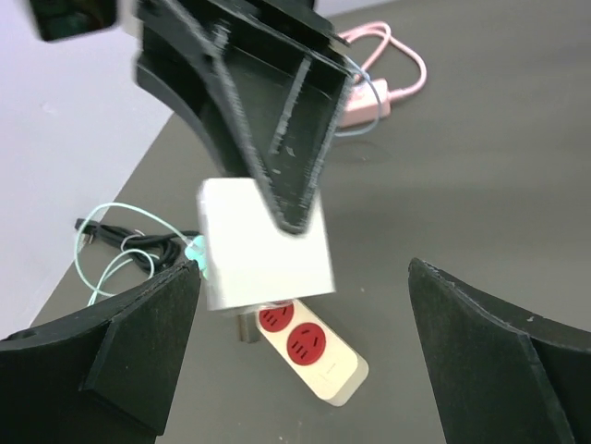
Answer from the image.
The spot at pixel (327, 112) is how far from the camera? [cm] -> 17.6 cm
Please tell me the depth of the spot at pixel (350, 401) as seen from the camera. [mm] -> 299 mm
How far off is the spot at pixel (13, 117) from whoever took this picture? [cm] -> 51.9 cm
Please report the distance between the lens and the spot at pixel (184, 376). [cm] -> 38.4 cm
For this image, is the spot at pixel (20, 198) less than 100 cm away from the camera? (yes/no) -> yes
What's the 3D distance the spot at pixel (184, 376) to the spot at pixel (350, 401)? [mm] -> 187 mm
